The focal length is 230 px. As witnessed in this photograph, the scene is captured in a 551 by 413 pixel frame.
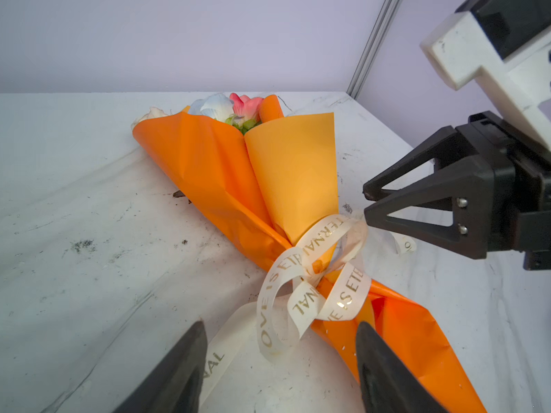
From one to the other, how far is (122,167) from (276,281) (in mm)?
283

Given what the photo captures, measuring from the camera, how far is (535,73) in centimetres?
11.3

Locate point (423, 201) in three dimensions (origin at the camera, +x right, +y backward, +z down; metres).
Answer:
(0.102, -0.156, -0.003)

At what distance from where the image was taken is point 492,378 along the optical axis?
260mm

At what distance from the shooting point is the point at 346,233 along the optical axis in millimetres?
233

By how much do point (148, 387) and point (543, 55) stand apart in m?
0.21

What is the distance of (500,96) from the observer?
12.5cm

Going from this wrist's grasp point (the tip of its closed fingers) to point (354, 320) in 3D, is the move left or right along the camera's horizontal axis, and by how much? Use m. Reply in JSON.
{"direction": "right", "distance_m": 0.064}

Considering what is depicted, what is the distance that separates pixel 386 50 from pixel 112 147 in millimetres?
743

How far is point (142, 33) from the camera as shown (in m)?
0.42

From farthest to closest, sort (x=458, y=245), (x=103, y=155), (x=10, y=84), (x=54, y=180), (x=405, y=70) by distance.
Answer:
(x=405, y=70)
(x=10, y=84)
(x=103, y=155)
(x=54, y=180)
(x=458, y=245)

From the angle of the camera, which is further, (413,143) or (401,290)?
(413,143)

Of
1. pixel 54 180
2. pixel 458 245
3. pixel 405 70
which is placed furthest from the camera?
pixel 405 70

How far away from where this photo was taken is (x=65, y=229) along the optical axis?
0.26m

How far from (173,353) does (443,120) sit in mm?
748

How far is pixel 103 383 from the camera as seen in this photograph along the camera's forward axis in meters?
0.19

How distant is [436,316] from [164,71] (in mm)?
607

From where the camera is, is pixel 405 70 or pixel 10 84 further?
pixel 405 70

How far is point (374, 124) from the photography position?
63.4 centimetres

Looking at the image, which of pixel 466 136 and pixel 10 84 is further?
pixel 10 84

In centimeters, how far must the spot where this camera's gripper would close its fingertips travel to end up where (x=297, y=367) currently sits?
16.2

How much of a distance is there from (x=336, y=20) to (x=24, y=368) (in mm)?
779

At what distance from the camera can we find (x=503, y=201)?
133 mm

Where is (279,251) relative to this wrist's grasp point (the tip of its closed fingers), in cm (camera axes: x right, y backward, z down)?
(0.1, -13.8, -0.8)

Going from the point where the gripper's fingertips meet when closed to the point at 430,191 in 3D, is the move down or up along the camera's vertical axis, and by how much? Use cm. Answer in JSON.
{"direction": "up", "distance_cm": 5.9}

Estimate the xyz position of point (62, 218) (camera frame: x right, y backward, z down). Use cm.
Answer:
(-23.6, -26.7, 1.2)

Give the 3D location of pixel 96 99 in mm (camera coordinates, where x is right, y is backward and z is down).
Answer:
(-310, -414, -175)
